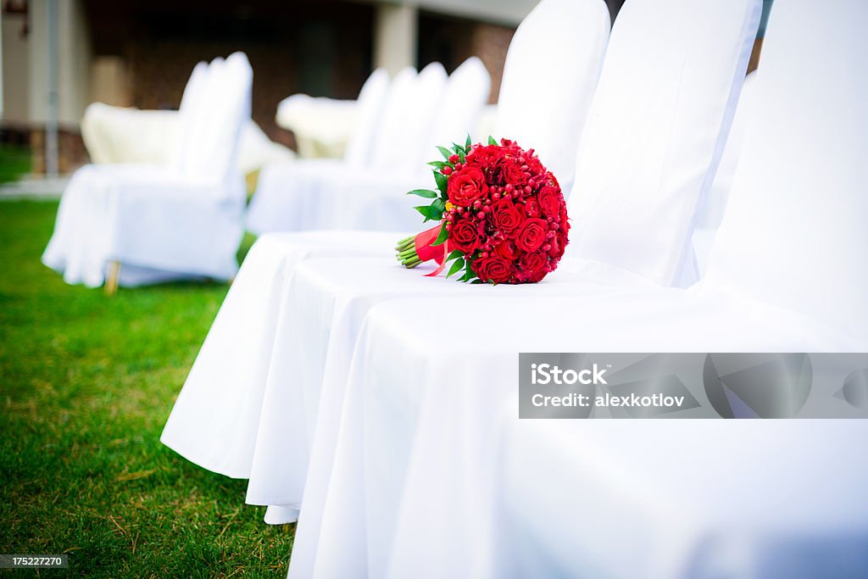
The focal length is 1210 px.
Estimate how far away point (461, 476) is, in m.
2.064
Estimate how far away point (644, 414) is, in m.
2.009
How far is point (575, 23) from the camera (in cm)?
269.4
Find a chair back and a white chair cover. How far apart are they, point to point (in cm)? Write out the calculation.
Chair back: at (219, 121), depth ≈ 427.7 cm
White chair cover: at (164, 199), depth ≈ 412.1 cm
Gap across the image ≈ 32.5 cm
Depth gap = 427.7 − 412.1 = 15.6 cm
Total distance = √(gap across the image² + depth gap²) = √(32.5² + 15.6²) = 36.1 cm
